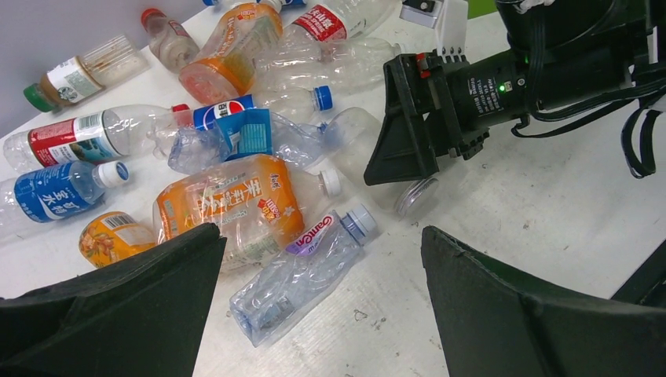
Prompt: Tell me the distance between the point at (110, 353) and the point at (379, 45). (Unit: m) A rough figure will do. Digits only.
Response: 0.44

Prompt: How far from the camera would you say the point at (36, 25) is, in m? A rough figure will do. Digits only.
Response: 0.47

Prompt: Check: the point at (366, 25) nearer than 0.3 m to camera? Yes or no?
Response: No

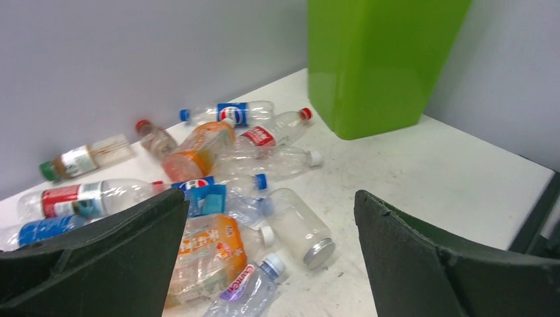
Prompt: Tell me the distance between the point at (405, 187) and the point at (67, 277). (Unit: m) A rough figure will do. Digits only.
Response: 0.59

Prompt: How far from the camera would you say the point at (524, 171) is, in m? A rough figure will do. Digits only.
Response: 0.59

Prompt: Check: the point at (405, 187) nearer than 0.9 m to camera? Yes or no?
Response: Yes

